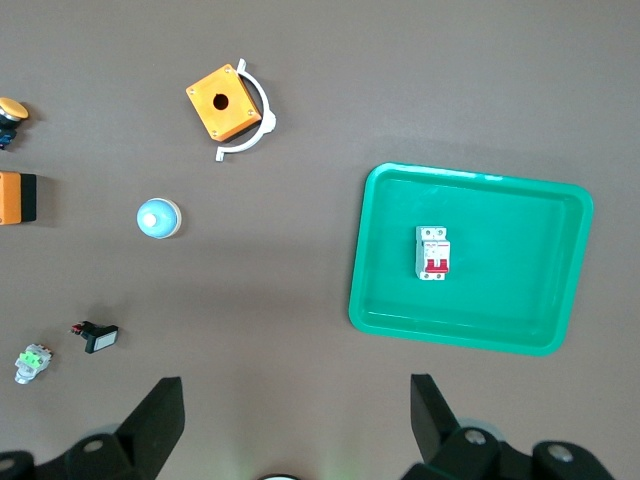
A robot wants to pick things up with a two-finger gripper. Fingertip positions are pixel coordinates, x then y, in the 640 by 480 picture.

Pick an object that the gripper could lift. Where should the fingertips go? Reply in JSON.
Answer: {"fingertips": [[412, 252], [451, 253]]}

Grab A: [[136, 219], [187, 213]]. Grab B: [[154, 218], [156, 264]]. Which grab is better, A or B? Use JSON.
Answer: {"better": "A", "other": "finger_hits_object"}

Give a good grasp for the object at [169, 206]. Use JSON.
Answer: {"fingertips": [[155, 192], [168, 242]]}

